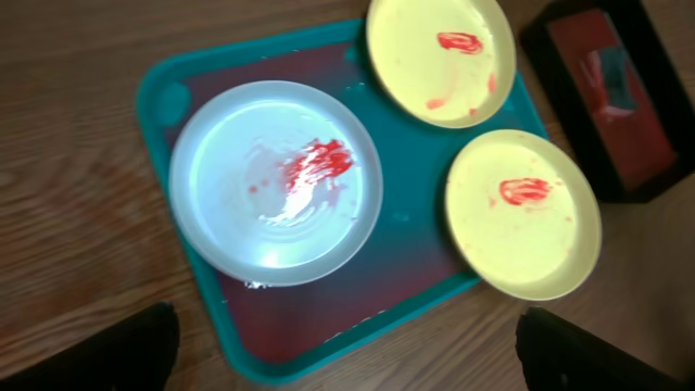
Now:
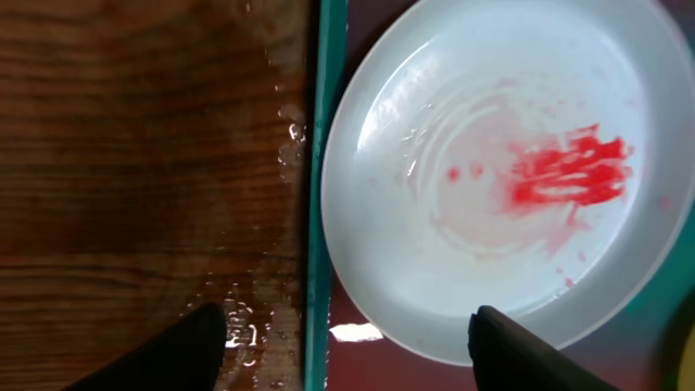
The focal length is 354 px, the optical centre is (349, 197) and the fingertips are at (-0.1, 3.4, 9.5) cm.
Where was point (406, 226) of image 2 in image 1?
[241, 224]
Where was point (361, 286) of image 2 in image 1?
[236, 264]
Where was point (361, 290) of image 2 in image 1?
[237, 267]
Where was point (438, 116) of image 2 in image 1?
[229, 167]
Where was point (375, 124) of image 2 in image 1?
[197, 183]
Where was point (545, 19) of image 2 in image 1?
[259, 106]
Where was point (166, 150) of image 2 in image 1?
[96, 238]
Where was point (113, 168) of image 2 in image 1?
[69, 259]
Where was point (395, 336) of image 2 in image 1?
[271, 281]
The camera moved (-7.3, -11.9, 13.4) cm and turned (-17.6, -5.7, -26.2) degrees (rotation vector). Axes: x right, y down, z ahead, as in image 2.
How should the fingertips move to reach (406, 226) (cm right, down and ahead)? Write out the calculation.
Same point in image 1: (241, 224)
Lens distortion: small
Without the rotation = (241, 224) rotated by (17.6, 5.7, 26.2) degrees = (298, 74)
Disparity in y = 74 − 226 = -152 px
Pixels from centre = 74 − 197 = -123 px
Depth = (focal length × move down − pixels from centre × move ahead) ÷ disparity = (354 × (-11.9) − (-123) × 13.4) ÷ (-152) = (-4212.6 − (-1648.2)) ÷ (-152) = -2564.4 ÷ (-152) = 16.9 cm
Right of the camera = (x − centre x) × depth ÷ focal length = (406 − 349) × 16.9 ÷ 354 = 2.7 cm
Down from the camera = (y − centre y) × depth ÷ focal length = (226 − 197) × 16.9 ÷ 354 = 1.4 cm
Offset = (right, down, depth) − fingertips = (2.7, 1.4, 16.9) − (-0.1, 3.4, 9.5) = (2.8, -2.0, 7.4) cm
Would closing now pinch that exact spot? no
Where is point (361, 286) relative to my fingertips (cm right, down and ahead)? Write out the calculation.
Same point in image 1: (236, 264)
Lens distortion: small
Without the rotation = (236, 264) rotated by (17.6, 5.7, 26.2) degrees = (279, 110)
Disparity in y = 110 − 286 = -176 px
Pixels from centre = 110 − 197 = -87 px
Depth = (focal length × move down − pixels from centre × move ahead) ÷ disparity = (354 × (-11.9) − (-87) × 13.4) ÷ (-176) = (-4212.6 − (-1165.8)) ÷ (-176) = -3046.8 ÷ (-176) = 17.3 cm
Right of the camera = (x − centre x) × depth ÷ focal length = (361 − 349) × 17.3 ÷ 354 = 0.6 cm
Down from the camera = (y − centre y) × depth ÷ focal length = (286 − 197) × 17.3 ÷ 354 = 4.3 cm
Offset = (right, down, depth) − fingertips = (0.6, 4.3, 17.3) − (-0.1, 3.4, 9.5) = (0.7, 0.9, 7.8) cm
Would closing now pinch that exact spot? no
